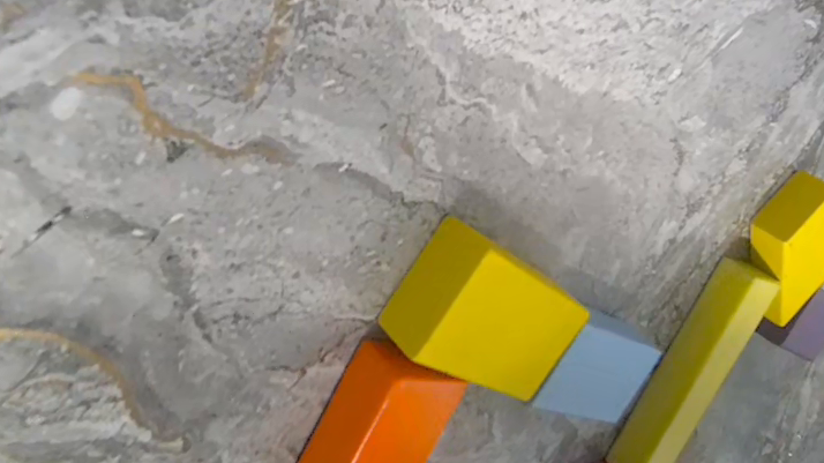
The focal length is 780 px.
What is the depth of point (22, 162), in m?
0.117
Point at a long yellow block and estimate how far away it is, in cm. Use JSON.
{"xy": [740, 295], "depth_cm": 28.7}
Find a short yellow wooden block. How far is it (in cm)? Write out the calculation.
Location: (478, 319)
Edges: (446, 373), (521, 261)
Span in pixels = √((521 − 446)² + (373 − 261)²) = 135 px
Physical span ≈ 3.0 cm
Depth = focal length × physical span / span in pixels = 780 × 3.0 / 135 = 17.3 cm
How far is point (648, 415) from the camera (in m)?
0.299
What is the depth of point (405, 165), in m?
0.166
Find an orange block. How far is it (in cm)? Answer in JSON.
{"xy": [394, 405], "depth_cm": 17.9}
